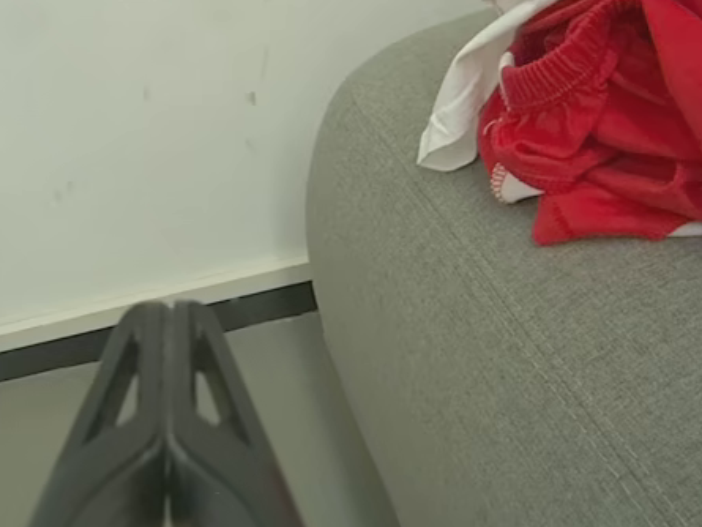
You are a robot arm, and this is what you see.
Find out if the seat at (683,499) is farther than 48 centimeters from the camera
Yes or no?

No.

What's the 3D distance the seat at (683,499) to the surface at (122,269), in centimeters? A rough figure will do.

59 centimeters.

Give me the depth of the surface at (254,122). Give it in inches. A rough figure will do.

27 inches.

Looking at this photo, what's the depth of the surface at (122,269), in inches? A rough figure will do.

29 inches.

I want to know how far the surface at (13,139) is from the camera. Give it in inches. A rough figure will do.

25 inches.

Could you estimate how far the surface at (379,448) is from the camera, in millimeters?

478 millimeters.

